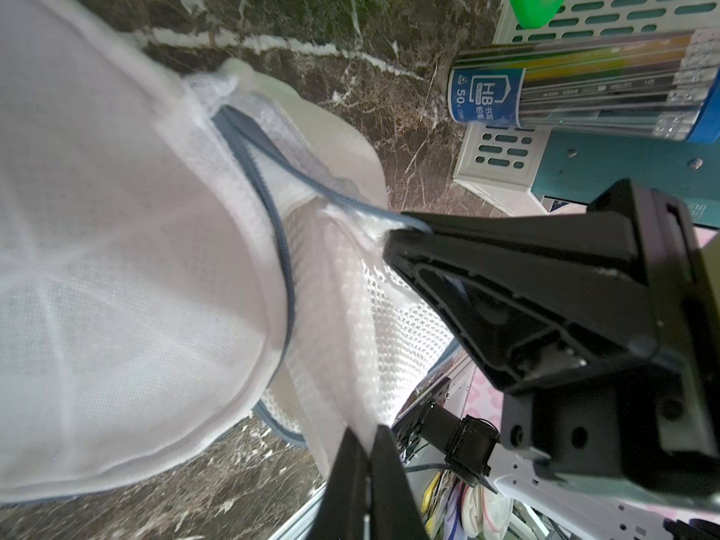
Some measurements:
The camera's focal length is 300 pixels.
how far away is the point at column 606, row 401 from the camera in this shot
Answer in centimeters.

About 9.1 cm.

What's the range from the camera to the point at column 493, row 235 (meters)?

About 0.105 m.

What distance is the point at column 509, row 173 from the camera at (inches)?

About 13.0 in.

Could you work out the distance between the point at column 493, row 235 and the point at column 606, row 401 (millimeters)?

About 59 mm.

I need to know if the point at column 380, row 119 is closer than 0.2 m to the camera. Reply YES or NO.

NO.

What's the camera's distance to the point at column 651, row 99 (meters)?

About 0.209 m.

